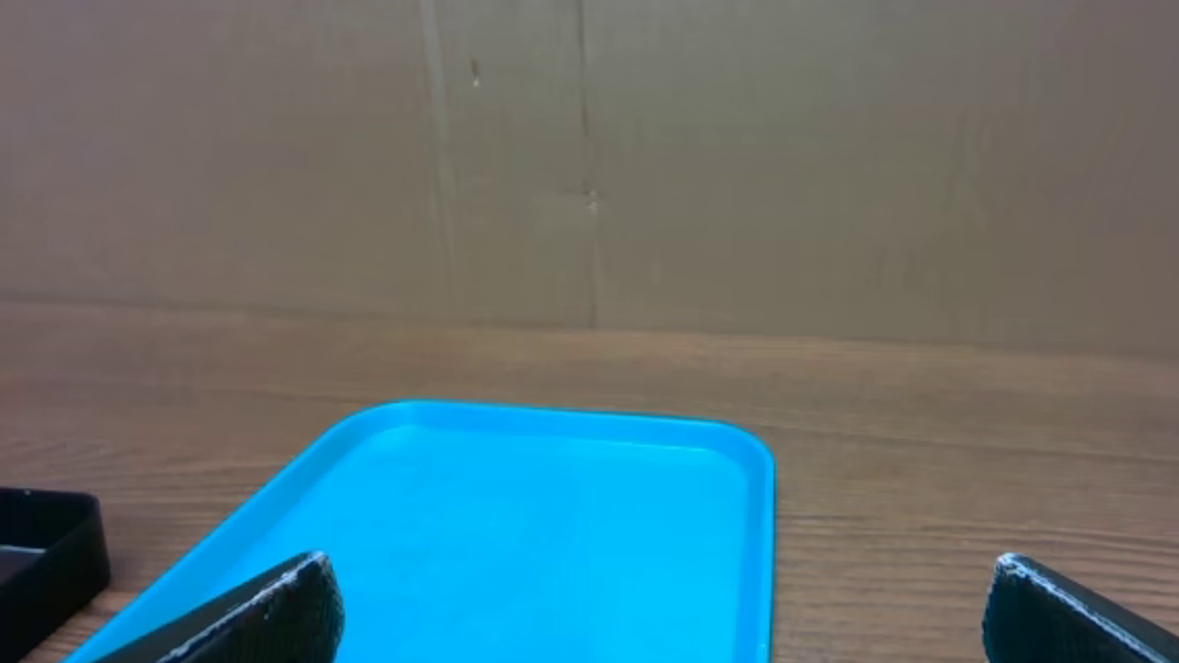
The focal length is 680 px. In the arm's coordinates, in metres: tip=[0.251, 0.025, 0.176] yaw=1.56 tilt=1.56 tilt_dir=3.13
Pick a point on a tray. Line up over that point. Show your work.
Tray: pixel (539, 533)
Spot straight below the gripper: below the picture
Error right in the picture: about -0.072 m
Error up in the picture: about 0.228 m
Picture right, in the arm's axes = (cos(yaw), sin(yaw)) = (cos(1.56), sin(1.56)) = (0.011, 1.000)
Picture up, in the arm's axes = (-sin(yaw), cos(yaw)) = (-1.000, 0.011)
Move = error right * picture right + error up * picture up = -0.072 * (0.011, 1.000) + 0.228 * (-1.000, 0.011) = (-0.229, -0.069) m
Target = tip + move = (0.251, 0.025) + (-0.229, -0.069) = (0.022, -0.044) m
Distance to move = sqrt((-0.229)^2 + (-0.069)^2) = 0.239 m
Lined up already (within 0.02 m)? 0.239 >= 0.02, so no
